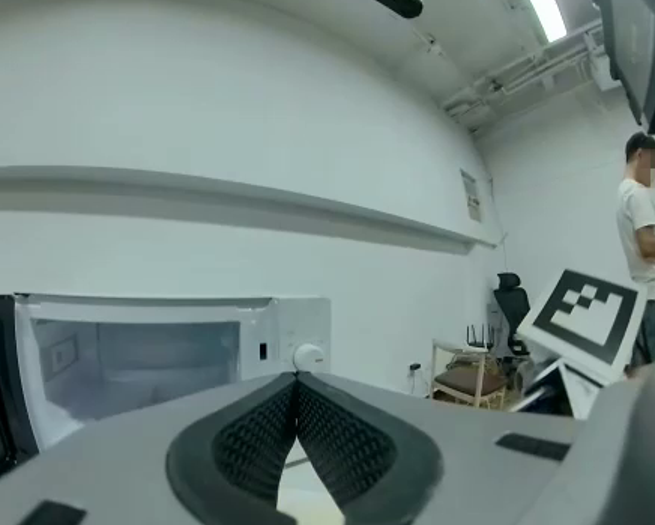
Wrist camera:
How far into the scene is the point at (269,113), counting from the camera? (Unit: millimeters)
Maybe 1005 mm.

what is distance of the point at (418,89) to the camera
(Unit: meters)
1.969 m, roughly.

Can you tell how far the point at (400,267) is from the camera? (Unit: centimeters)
Somewhere near 158.7 cm.

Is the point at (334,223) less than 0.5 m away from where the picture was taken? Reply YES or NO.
NO

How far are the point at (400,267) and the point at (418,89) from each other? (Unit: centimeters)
roughly 187.9 cm

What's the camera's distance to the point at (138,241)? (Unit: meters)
The camera is 0.748 m from the point at (138,241).

